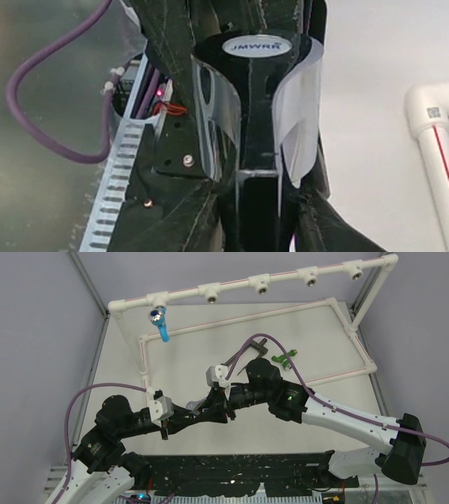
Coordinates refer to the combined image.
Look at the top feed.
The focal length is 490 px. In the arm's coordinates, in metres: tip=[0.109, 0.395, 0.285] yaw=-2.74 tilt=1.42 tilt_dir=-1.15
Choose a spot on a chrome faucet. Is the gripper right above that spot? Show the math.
Chrome faucet: at (258, 115)
Spot straight below the gripper: (257, 192)
Error right in the picture ≈ 0.005 m
Error up in the picture ≈ -0.003 m
Picture right, in the arm's axes = (cos(yaw), sin(yaw)) = (cos(-2.74), sin(-2.74)) = (-0.920, -0.391)
Picture up, in the arm's axes = (-sin(yaw), cos(yaw)) = (0.391, -0.920)
Move = error right × picture right + error up × picture up = 0.005 × (-0.920, -0.391) + (-0.003) × (0.391, -0.920) = (-0.006, 0.001) m
Target = tip + move = (0.109, 0.395) + (-0.006, 0.001) = (0.103, 0.396) m
Distance to move = √((-0.006)² + 0.001²) = 0.006 m
Lined up (within 0.02 m)? 0.006 < 0.02, so yes
